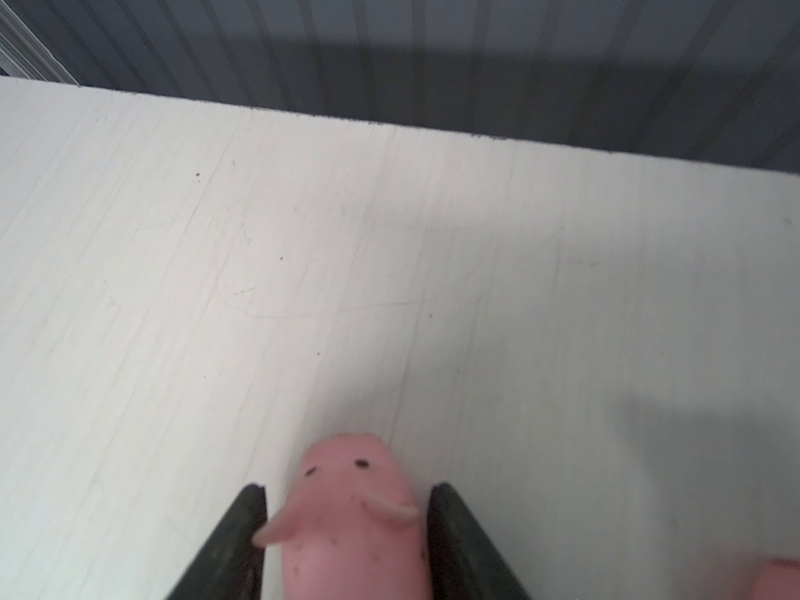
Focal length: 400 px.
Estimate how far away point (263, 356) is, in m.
0.121
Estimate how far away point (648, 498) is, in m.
0.091
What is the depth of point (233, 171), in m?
0.151
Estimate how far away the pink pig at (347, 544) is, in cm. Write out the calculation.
Physical size ~ 2.8 cm
Opposite edges: (282, 554), (423, 533)
Apparent size = sqrt((423 - 282)**2 + (554 - 533)**2) = 143 px
Distance = focal length * physical size / apparent size = 400 * 2.8 / 143 = 7.8 cm
